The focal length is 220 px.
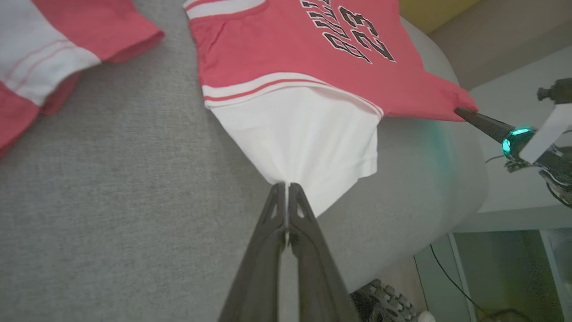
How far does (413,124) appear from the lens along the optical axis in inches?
13.60

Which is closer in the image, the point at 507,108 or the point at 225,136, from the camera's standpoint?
the point at 225,136

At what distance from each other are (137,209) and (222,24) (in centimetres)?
15.9

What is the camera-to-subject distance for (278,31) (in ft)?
0.665

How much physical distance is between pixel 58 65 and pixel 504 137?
1.479 ft

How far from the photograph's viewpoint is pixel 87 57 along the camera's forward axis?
106 millimetres

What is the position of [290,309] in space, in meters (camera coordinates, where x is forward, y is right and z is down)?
(0.181, 0.004, 0.117)

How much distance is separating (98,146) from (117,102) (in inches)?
1.18

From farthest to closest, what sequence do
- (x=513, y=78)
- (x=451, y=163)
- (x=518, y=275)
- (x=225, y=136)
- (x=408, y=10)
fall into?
(x=513, y=78) → (x=518, y=275) → (x=408, y=10) → (x=451, y=163) → (x=225, y=136)

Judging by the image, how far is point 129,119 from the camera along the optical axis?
0.136 metres

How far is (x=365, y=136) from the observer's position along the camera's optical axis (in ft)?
0.592

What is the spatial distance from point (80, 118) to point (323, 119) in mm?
155

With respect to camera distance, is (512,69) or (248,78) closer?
(248,78)

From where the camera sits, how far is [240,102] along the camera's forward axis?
0.526 feet

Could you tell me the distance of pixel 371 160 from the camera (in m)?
0.178

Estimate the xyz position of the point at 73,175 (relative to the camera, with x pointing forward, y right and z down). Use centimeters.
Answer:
(11.6, -11.8, 0.3)

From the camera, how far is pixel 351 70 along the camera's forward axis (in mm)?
236

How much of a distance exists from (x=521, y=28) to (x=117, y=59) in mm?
960

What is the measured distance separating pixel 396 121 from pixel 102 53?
329 mm

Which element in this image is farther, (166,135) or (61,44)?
(166,135)

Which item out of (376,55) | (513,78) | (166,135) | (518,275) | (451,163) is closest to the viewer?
(166,135)

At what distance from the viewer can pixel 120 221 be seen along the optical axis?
12.6cm

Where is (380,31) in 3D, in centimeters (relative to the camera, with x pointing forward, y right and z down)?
(34.0, 15.0, -22.2)
